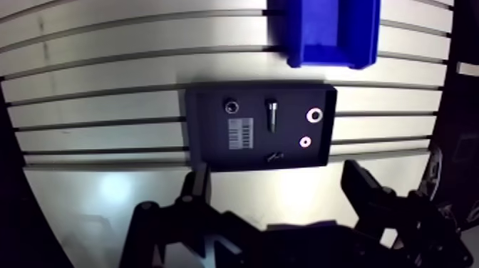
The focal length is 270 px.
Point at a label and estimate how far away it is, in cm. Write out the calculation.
Position in the image: (240, 125)
Opposite edges: (228, 133), (252, 133)
Span in pixels = 252 - 228 = 24 px
Real span ~ 3.6 cm
Depth = focal length * real span / span in pixels = 270 * 3.6 / 24 = 40.5 cm
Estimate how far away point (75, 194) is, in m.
0.45
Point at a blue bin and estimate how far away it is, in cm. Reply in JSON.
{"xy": [333, 25], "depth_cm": 34.1}
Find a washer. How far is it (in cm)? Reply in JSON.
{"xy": [315, 111], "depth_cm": 39.2}
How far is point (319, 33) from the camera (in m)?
0.35
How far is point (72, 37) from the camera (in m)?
0.33
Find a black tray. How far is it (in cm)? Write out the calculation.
Position in the image: (215, 133)
Opposite edges: (188, 127), (332, 125)
Span in pixels = sqrt((332 - 188)**2 + (127 - 125)**2) = 144 px
Real span ~ 21.0 cm
Depth = focal length * real span / span in pixels = 270 * 21.0 / 144 = 39.4 cm
